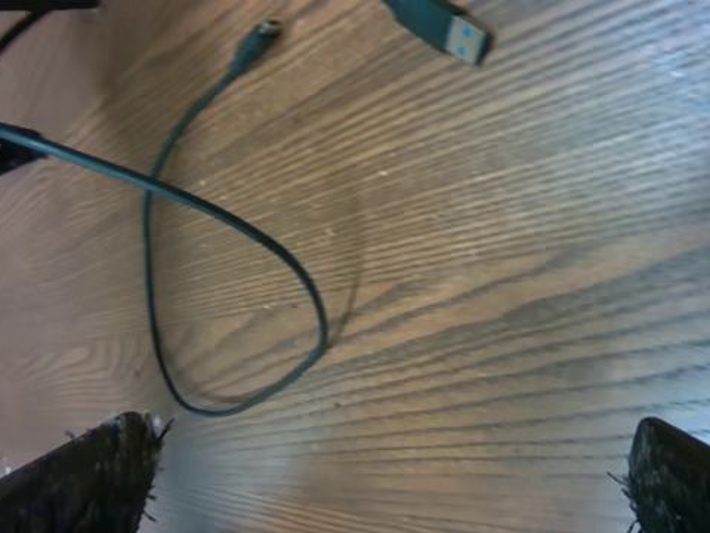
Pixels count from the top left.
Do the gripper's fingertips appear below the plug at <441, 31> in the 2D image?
yes
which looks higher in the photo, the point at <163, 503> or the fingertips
the fingertips
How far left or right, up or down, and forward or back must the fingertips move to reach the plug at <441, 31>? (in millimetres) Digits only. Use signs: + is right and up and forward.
(14, 76, 116)
